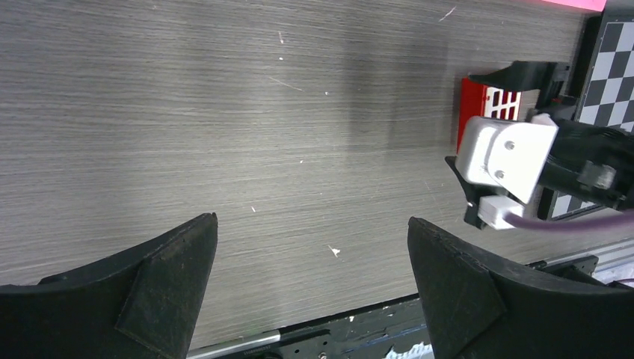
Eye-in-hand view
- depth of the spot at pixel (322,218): 37.3 centimeters
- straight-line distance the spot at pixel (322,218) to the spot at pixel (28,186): 26.7 centimeters
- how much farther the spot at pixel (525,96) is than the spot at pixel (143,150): 15.2 centimeters
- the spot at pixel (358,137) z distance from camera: 35.3 centimeters
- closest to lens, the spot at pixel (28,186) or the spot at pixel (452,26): The spot at pixel (28,186)
